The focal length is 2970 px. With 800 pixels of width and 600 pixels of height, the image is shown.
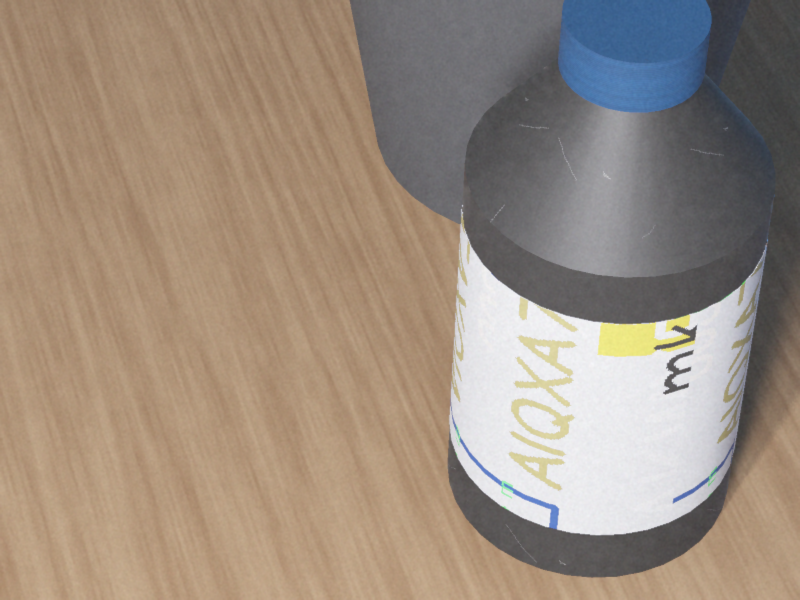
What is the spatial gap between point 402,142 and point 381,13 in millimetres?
45

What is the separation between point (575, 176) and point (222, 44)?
0.712ft

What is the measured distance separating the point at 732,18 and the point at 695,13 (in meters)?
0.116

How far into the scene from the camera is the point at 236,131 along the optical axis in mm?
771

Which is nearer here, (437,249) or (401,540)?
(401,540)

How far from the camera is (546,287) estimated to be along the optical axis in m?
0.609

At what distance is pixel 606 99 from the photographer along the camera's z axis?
59.2cm

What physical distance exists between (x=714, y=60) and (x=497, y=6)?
0.068 m

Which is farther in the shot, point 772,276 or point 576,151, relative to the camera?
point 772,276

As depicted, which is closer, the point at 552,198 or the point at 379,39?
the point at 552,198

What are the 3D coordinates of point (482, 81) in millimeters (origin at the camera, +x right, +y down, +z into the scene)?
(19, -52, 700)

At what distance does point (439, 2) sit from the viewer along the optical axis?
0.684 metres

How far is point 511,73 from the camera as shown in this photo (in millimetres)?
694

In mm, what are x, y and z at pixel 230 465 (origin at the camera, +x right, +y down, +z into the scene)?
(-39, 38, 689)

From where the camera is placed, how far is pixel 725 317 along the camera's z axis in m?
0.622

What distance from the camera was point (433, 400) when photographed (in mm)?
706

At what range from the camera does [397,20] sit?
70.1cm

